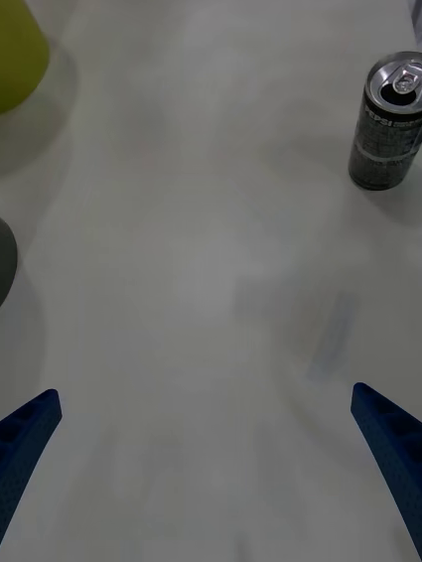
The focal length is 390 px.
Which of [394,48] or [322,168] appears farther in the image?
[394,48]

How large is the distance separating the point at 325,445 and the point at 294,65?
37.9 centimetres

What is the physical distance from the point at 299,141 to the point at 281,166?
0.106ft

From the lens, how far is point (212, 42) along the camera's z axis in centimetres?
45.5

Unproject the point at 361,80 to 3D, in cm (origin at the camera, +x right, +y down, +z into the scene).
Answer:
(15.3, -20.2, 39.6)

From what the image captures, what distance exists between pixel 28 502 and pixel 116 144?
14.43 inches

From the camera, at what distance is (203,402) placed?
12.99 inches

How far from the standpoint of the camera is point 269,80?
42.0cm

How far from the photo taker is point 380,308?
32.3 cm

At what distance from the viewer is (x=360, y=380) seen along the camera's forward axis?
12.15 inches

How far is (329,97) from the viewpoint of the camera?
1.305 ft

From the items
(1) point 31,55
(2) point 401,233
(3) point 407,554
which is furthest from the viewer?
(1) point 31,55

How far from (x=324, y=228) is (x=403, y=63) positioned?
0.449 ft

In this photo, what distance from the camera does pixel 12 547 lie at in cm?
32.7

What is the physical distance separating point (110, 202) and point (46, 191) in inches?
3.32

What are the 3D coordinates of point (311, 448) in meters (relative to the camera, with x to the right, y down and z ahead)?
(0.078, 0.131, 0.301)

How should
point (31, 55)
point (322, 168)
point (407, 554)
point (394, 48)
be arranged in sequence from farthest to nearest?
1. point (31, 55)
2. point (394, 48)
3. point (322, 168)
4. point (407, 554)

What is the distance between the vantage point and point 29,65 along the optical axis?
1.559 feet

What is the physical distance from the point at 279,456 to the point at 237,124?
322mm

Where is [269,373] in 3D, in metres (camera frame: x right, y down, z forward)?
(0.049, 0.078, 0.326)

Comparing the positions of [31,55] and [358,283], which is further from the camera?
[31,55]

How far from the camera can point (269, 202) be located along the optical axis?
1.231ft

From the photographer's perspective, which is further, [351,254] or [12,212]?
[12,212]
